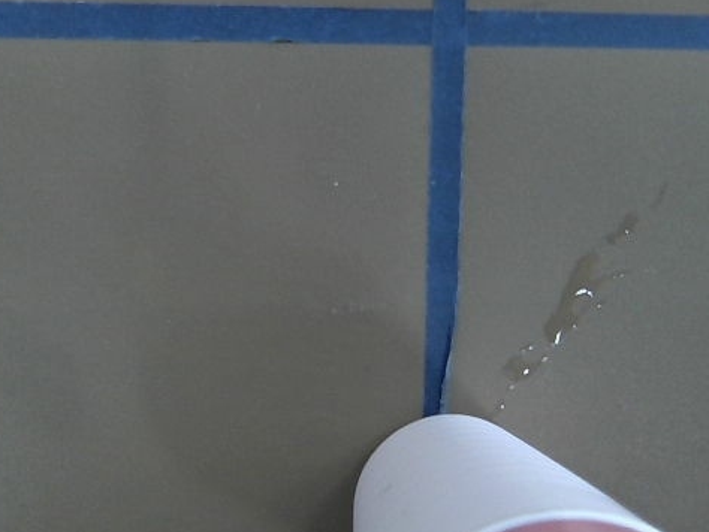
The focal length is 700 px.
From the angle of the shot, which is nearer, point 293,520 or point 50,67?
point 50,67

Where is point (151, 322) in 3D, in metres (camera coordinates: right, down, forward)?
(-0.061, 0.017, 0.205)

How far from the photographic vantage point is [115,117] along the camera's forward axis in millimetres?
196

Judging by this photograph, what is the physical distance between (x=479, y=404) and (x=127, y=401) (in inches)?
4.30

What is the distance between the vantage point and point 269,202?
0.205 metres

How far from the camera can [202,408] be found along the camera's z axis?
0.211 meters

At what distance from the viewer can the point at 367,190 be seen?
0.208 meters

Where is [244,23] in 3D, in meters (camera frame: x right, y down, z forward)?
(-0.031, -0.069, 0.197)

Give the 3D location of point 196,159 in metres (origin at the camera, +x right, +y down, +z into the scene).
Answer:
(-0.046, -0.031, 0.200)

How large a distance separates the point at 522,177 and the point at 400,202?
38mm

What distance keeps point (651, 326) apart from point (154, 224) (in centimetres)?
15.7

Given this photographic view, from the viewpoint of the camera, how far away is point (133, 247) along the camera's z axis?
202 mm

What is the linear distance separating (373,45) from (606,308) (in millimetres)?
108

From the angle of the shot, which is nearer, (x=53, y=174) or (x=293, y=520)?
(x=53, y=174)

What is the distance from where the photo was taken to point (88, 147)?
19.6cm

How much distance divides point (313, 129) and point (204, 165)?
34mm

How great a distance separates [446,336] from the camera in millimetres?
217

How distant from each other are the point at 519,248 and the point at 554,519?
0.094 m

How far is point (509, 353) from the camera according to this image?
0.221 meters

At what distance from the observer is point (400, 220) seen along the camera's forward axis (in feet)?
0.690

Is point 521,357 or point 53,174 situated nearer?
point 53,174
